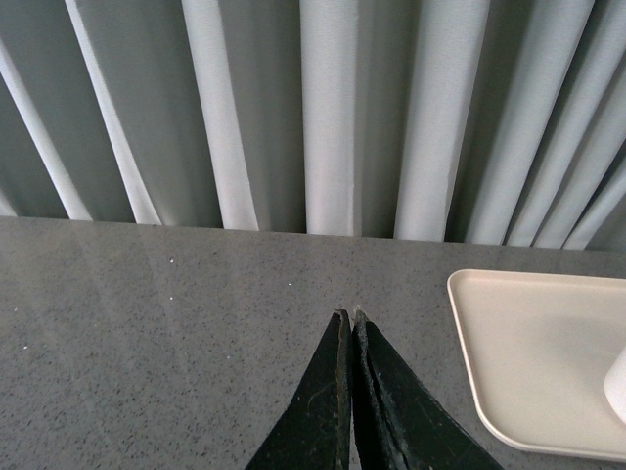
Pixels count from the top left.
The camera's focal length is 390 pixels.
How far does pixel (292, 297) lie from the point of view of this shot in centimetres?
Answer:
approx. 47.2 cm
Need the farther of pixel (327, 49) and pixel (282, 123) from the camera.
Answer:
pixel (282, 123)
Depth comparison between pixel (219, 243) and pixel (384, 53): which is farther?
Answer:
pixel (219, 243)
